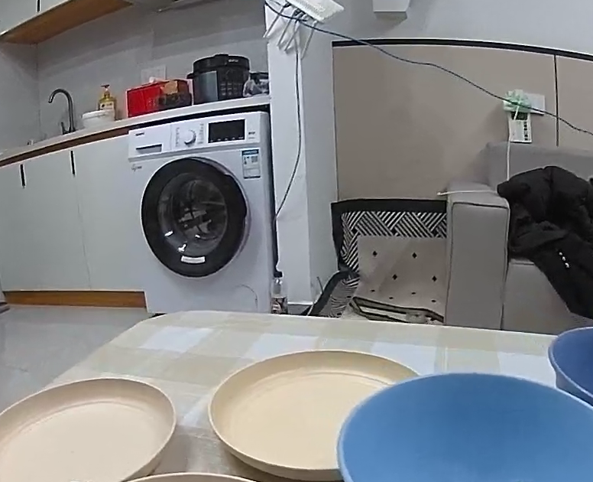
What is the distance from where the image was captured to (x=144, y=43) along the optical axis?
266.2cm

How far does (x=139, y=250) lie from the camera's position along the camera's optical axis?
2193mm

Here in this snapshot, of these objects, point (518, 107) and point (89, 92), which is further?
point (89, 92)

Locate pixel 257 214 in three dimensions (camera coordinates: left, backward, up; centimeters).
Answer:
(15.8, -194.7, 11.1)

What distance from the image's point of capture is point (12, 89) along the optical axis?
2754 millimetres

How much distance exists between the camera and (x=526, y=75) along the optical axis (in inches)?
80.99

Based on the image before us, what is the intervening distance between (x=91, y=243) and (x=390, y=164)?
1597 millimetres

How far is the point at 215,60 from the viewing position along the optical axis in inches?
89.65

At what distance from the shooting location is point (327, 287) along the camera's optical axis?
85.74 inches

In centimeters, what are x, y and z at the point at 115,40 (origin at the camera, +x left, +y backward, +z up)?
(114.5, -271.3, 137.5)

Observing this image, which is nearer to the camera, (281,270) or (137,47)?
(281,270)

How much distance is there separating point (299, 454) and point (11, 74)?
134.10 inches

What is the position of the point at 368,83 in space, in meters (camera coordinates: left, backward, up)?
(-0.361, -2.317, 0.831)

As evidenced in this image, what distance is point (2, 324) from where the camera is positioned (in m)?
2.262

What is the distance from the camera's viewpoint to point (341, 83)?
2.360 m

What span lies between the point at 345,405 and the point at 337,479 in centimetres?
11.7

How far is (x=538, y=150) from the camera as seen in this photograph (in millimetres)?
1995

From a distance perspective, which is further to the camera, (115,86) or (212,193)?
(115,86)

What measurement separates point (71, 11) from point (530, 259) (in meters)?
2.858

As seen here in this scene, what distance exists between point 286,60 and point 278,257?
83.9 cm

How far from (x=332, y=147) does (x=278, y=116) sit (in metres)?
0.542
